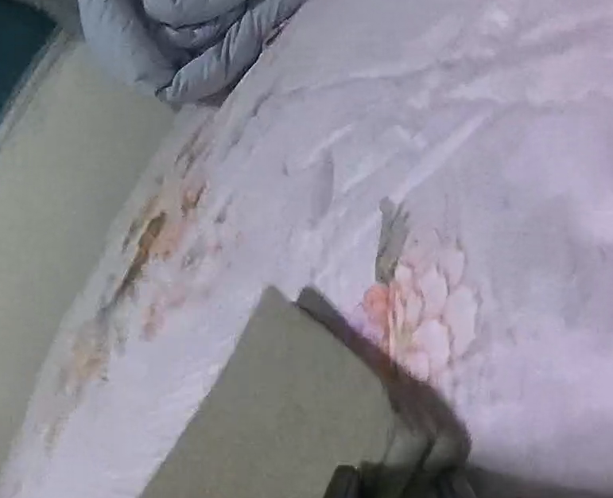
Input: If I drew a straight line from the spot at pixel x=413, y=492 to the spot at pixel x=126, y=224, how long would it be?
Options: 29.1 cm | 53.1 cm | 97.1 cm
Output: 97.1 cm
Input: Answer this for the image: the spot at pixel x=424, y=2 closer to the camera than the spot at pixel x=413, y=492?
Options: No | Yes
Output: No
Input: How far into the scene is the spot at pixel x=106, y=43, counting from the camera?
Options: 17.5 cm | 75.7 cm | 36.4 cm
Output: 75.7 cm
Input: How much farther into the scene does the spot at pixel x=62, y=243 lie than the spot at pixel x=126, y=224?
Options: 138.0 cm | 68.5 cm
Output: 68.5 cm
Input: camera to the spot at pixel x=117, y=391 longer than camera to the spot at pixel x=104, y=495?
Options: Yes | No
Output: Yes
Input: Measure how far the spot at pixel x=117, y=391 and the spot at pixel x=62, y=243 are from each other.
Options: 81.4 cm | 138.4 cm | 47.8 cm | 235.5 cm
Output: 138.4 cm
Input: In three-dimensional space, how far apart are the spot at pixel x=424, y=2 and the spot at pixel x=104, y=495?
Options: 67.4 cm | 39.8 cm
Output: 39.8 cm
